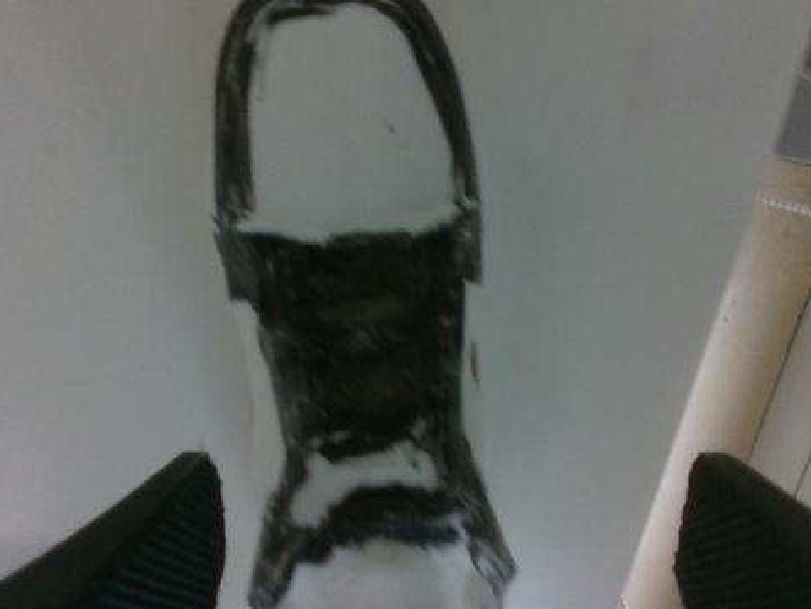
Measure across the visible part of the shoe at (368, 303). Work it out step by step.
True size ≈ 4.1 cm
Edge pixels: (239, 316), (464, 295)
Size in the image = √((464 - 239)² + (316 - 295)²) = 226 px
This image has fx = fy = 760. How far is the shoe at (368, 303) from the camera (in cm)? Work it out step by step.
Depth = focal length · true size / size in the image = 760 · 4.1 / 226 = 13.8 cm
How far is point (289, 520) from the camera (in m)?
0.125
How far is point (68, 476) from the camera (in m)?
0.181
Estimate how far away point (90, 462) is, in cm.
18.1
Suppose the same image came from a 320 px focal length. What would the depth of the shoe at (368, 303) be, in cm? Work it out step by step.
Depth = focal length · true size / size in the image = 320 · 4.1 / 226 = 5.8 cm
